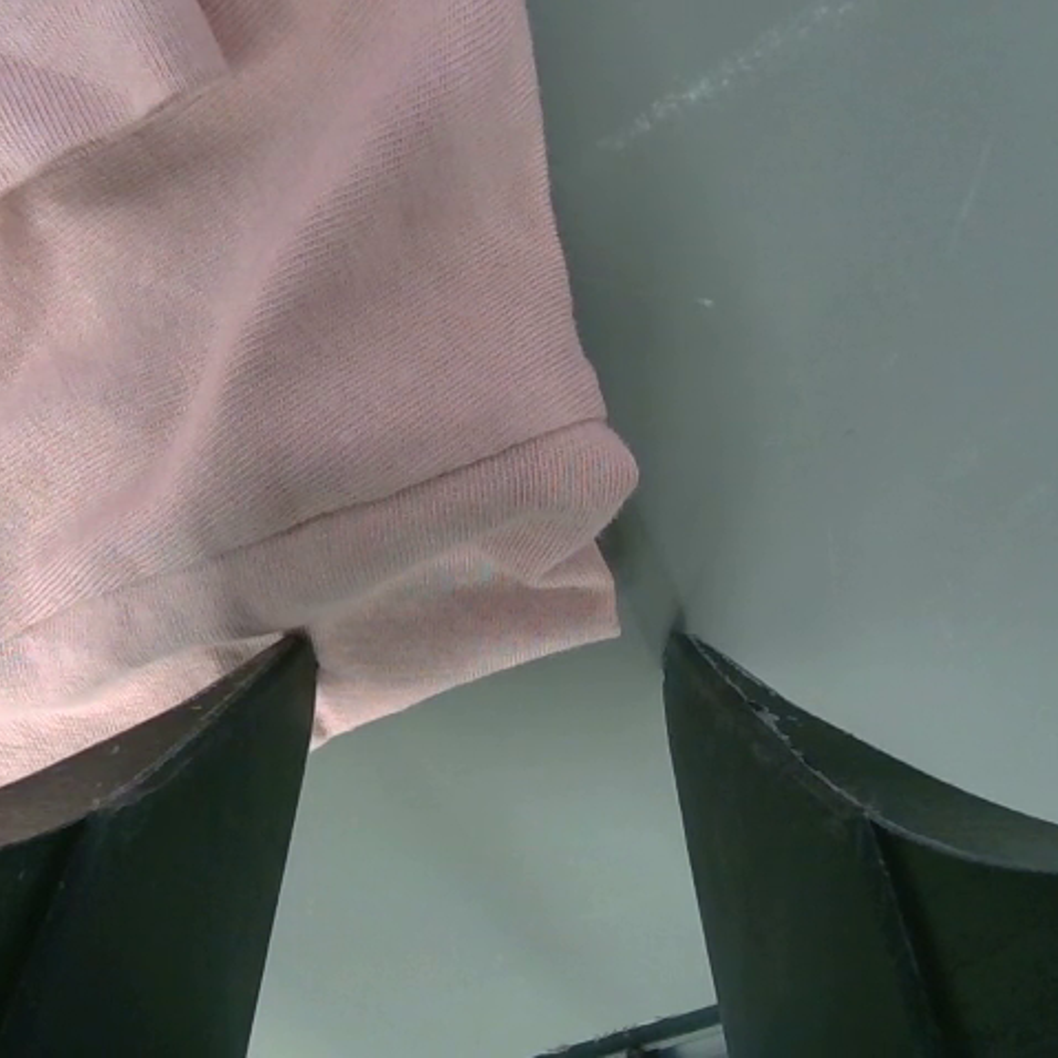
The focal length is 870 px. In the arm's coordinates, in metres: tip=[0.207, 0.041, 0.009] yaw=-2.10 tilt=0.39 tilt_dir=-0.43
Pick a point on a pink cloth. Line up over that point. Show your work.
Pink cloth: at (191, 361)
Going straight down, the gripper lands at: (486, 652)
Offset right in the image ≈ -0.036 m
Offset up in the image ≈ 0.056 m
Image right, in the arm's axes = (cos(yaw), sin(yaw)) = (cos(-2.10), sin(-2.10)) = (-0.505, -0.863)
Image up, in the arm's axes = (-sin(yaw), cos(yaw)) = (0.863, -0.505)
Move = offset right × image right + offset up × image up = -0.036 × (-0.505, -0.863) + 0.056 × (0.863, -0.505) = (0.067, 0.003) m
Goal = tip + move = (0.207, 0.041) + (0.067, 0.003) = (0.274, 0.044) m
Length of the move = √(0.067² + 0.003²) = 0.067 m
Lined up before moving (within 0.02 m)? 0.067 ≥ 0.02, so no
